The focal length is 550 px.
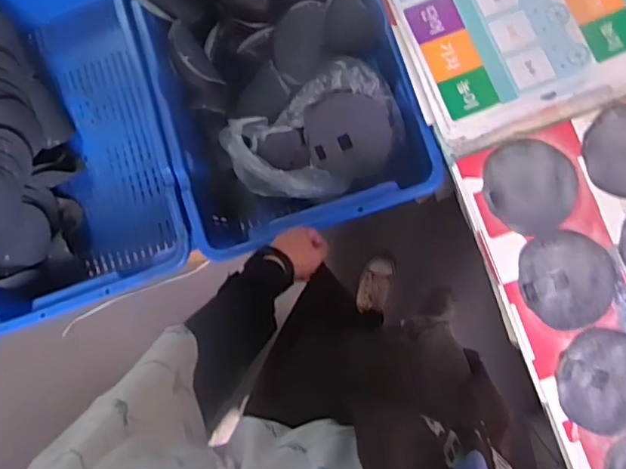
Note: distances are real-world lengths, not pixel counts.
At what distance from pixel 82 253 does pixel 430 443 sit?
92.3 centimetres

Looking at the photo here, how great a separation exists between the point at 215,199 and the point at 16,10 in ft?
1.774

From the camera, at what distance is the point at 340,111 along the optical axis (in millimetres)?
1001

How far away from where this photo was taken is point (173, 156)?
0.979 m

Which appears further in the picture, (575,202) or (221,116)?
(221,116)

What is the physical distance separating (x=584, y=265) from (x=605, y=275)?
0.038 metres

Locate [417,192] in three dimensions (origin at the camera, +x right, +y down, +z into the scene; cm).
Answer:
(17.7, -7.3, 89.3)

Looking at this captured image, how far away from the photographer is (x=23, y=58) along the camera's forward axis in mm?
1149

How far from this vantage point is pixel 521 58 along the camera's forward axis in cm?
88.3

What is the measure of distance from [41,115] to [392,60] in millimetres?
710

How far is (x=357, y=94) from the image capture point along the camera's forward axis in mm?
992

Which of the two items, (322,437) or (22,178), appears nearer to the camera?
(322,437)

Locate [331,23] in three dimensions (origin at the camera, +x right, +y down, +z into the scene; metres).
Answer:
(0.039, -0.432, 1.077)

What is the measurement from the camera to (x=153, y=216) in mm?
1166

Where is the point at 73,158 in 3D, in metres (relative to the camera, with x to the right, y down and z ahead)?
(-0.485, -0.165, 1.178)

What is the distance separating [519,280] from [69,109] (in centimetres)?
96.1

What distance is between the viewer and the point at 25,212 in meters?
1.096

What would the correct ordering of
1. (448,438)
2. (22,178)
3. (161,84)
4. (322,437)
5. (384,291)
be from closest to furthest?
(322,437), (448,438), (161,84), (22,178), (384,291)

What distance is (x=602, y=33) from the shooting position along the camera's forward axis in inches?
33.68

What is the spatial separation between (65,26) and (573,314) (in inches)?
43.41

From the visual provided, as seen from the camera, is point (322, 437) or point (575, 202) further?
point (575, 202)

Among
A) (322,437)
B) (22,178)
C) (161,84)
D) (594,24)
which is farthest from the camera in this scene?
(22,178)

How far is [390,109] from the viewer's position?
3.294 ft
